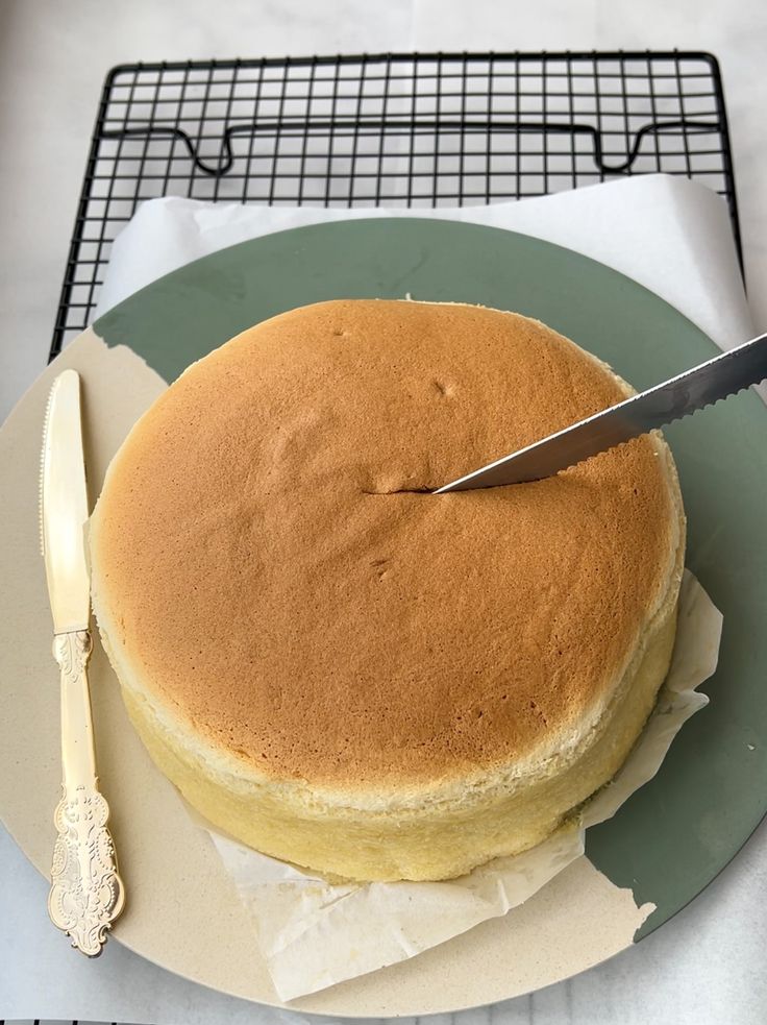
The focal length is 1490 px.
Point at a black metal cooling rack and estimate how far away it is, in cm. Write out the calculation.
Location: (385, 135)
Edges: (88, 166), (723, 103)
Span in pixels = sqrt((723 - 88)**2 + (166 - 103)**2) = 638 px
Real span ~ 27.8 cm
Depth = focal length * real span / span in pixels = 1490 * 27.8 / 638 = 64.9 cm
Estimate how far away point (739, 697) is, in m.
0.468
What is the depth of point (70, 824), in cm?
46.0
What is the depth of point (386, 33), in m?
0.698
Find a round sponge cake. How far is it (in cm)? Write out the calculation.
Location: (386, 588)
Edges: (131, 434), (636, 734)
Span in pixels = sqrt((636 - 131)**2 + (734 - 434)**2) = 587 px
Real span ~ 16.9 cm
Depth = focal length * real span / span in pixels = 1490 * 16.9 / 587 = 42.9 cm
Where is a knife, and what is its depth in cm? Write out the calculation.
Location: (69, 604)
Edges: (60, 374), (90, 954)
Span in pixels = sqrt((90 - 60)**2 + (954 - 374)**2) = 581 px
Real span ~ 18.5 cm
Depth = focal length * real span / span in pixels = 1490 * 18.5 / 581 = 47.4 cm
